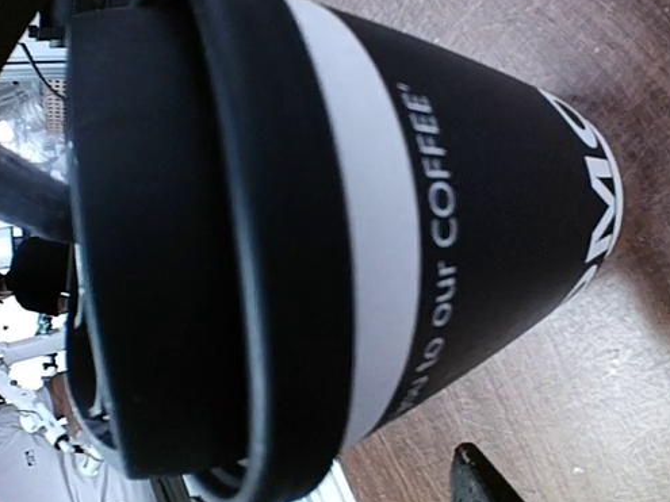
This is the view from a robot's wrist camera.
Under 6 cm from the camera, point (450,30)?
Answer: No
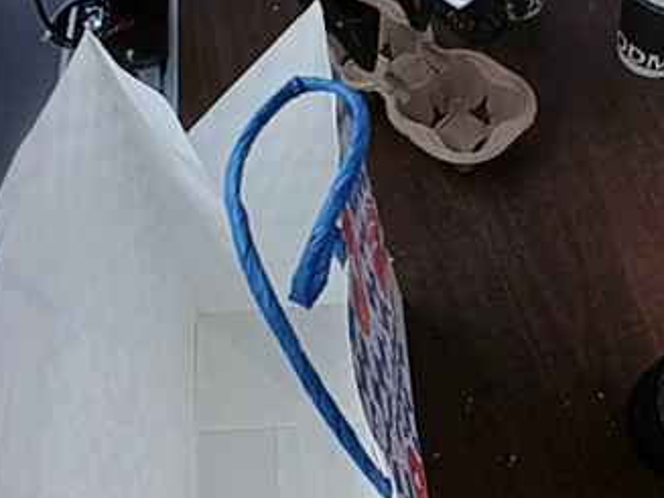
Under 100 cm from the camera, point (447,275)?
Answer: Yes
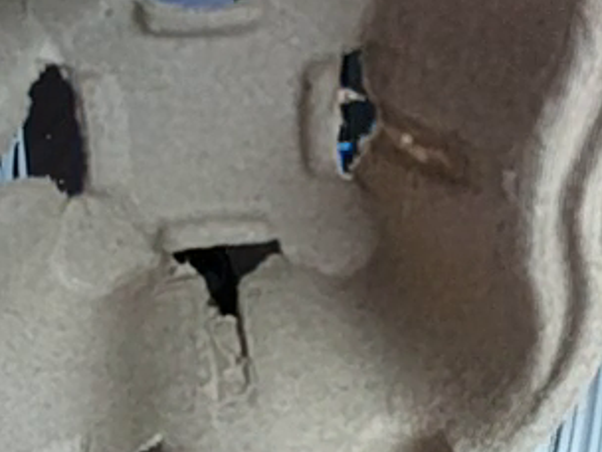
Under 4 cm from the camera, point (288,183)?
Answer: No
